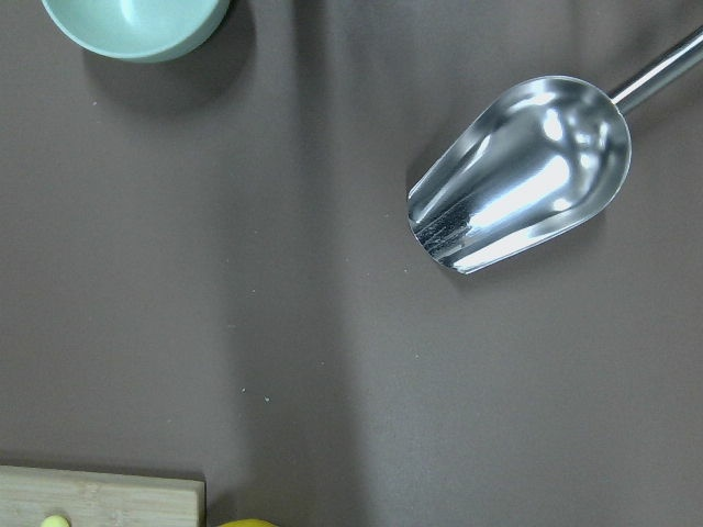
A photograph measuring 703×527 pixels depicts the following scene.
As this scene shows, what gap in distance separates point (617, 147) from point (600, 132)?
0.015 meters

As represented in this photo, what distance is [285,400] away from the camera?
0.385m

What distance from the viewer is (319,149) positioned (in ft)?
1.230

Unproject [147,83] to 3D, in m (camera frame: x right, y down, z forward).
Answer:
(-0.156, -0.135, 0.385)

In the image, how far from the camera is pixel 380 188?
37.2cm

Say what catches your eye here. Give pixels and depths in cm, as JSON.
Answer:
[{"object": "metal scoop", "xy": [516, 177], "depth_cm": 34.7}]

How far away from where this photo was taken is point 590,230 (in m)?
0.359

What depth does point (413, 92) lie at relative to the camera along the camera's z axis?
36.7cm

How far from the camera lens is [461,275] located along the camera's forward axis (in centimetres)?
36.9

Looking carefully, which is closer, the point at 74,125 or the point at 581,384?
the point at 581,384

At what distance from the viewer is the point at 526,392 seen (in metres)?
0.368

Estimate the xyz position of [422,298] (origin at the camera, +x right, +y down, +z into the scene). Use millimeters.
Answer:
(51, 27, 372)

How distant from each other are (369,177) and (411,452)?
0.207 m

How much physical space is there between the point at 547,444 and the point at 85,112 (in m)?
0.427

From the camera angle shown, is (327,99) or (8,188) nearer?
(327,99)

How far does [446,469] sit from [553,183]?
21.9cm

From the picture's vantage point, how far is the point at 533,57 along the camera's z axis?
1.178ft
